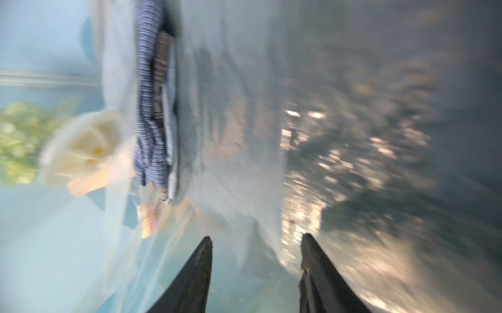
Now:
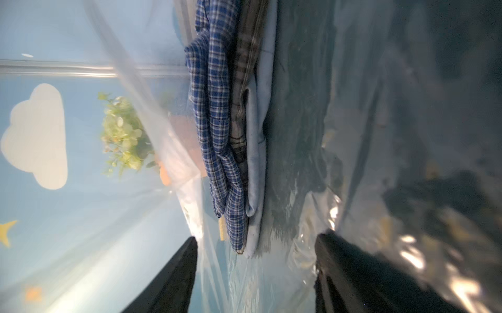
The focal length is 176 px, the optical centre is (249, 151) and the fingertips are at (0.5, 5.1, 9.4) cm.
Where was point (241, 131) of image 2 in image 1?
[160, 108]
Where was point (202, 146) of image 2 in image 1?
[137, 115]
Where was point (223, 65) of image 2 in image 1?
[147, 72]
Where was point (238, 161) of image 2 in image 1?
[159, 126]
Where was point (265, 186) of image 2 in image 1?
[178, 144]
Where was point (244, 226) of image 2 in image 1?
[165, 170]
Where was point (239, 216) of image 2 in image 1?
[162, 162]
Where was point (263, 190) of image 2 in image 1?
[177, 146]
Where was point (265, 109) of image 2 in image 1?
[173, 97]
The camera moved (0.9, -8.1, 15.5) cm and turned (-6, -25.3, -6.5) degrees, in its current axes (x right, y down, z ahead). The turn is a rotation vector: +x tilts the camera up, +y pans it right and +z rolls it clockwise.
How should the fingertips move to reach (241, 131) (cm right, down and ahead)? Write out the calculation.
Same point in image 1: (160, 108)
Lens distortion: small, but non-square pixels can throw off triangulation
Estimated depth: about 14.5 cm
Right of the camera = (x - centre x) * depth / focal length = (241 - 249) * 14.5 / 176 = -0.7 cm
Down from the camera = (y - centre y) * depth / focal length = (131 - 151) * 14.5 / 176 = -1.6 cm
Offset = (right, down, depth) - fingertips = (-0.7, -1.6, 14.5) - (0.5, 5.1, 9.4) = (-1.2, -6.7, 5.1) cm
Between the fingers? no
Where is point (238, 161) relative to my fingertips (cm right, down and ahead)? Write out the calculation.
Same point in image 1: (159, 126)
Lens distortion: small, but non-square pixels can throw off triangulation
Estimated depth: about 15.7 cm
Right of the camera = (x - centre x) * depth / focal length = (238 - 249) * 15.7 / 176 = -1.0 cm
Down from the camera = (y - centre y) * depth / focal length = (161 - 151) * 15.7 / 176 = 0.9 cm
Offset = (right, down, depth) - fingertips = (-1.0, 0.9, 15.7) - (0.5, 5.1, 9.4) = (-1.5, -4.2, 6.3) cm
Between the fingers? no
